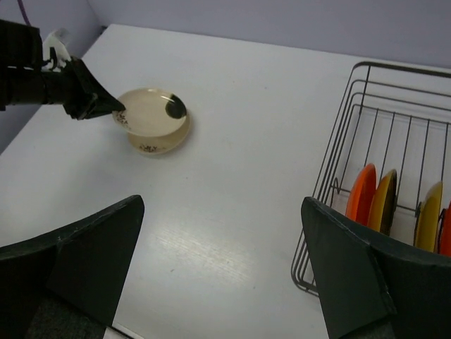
Prompt: Tell me if the cream plate near (x=152, y=109) would slide into a 5.5 centimetres opening without touching the sides. (Y/N)
Response: N.

Prompt: camera to the rack distance pls
A rough figure will do. Spell it out.
Response: Fifty-four centimetres.

Prompt: Work out how far the amber-yellow plate near (x=430, y=212) is from the rack near (x=392, y=123). A rough figure will do. Spell it out.
Response: Twenty-six centimetres.

